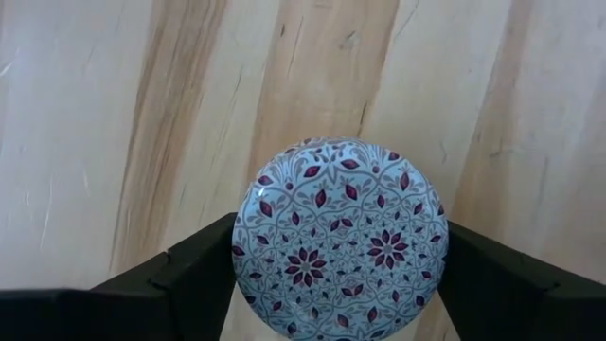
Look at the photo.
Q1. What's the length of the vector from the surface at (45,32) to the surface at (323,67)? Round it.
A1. Looks like 10 cm.

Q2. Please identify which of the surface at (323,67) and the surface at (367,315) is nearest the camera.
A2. Should be the surface at (367,315).

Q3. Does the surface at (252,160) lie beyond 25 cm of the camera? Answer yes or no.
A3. No.

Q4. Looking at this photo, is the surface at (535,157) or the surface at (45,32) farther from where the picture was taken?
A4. Probably the surface at (535,157).

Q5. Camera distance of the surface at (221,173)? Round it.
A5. It's roughly 12 cm from the lens.

